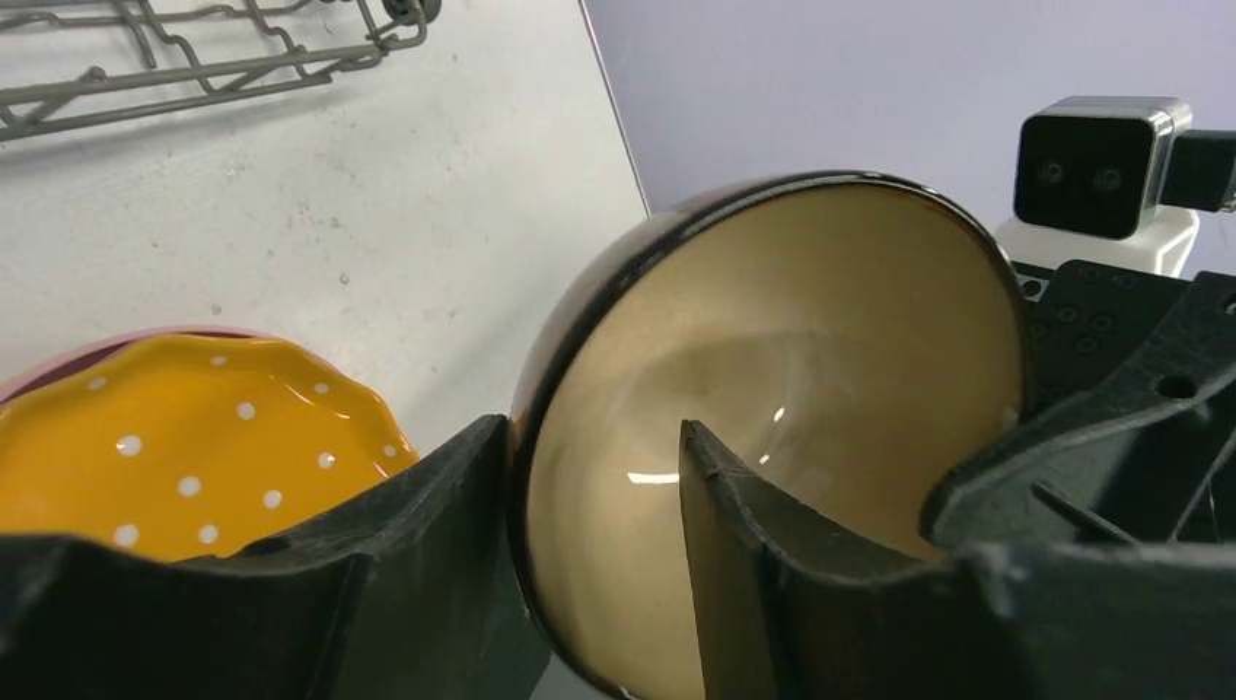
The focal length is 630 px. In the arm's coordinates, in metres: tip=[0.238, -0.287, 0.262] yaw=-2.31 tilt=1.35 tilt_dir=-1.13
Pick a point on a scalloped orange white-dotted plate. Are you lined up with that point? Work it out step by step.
Scalloped orange white-dotted plate: at (187, 448)
Going straight down, the gripper lands at: (167, 456)
Offset right in the image ≈ 0.007 m
Offset up in the image ≈ 0.005 m
Image right, in the arm's axes = (cos(yaw), sin(yaw)) = (cos(-2.31), sin(-2.31)) = (-0.674, -0.739)
Image up, in the arm's axes = (-sin(yaw), cos(yaw)) = (0.739, -0.674)
Move = offset right * image right + offset up * image up = 0.007 * (-0.674, -0.739) + 0.005 * (0.739, -0.674) = (-0.001, -0.009) m
Goal = tip + move = (0.238, -0.287) + (-0.001, -0.009) = (0.237, -0.296) m
Length of the move = sqrt((-0.001)^2 + (-0.009)^2) = 0.009 m
Lined up (within 0.02 m)? 0.009 < 0.02, so yes
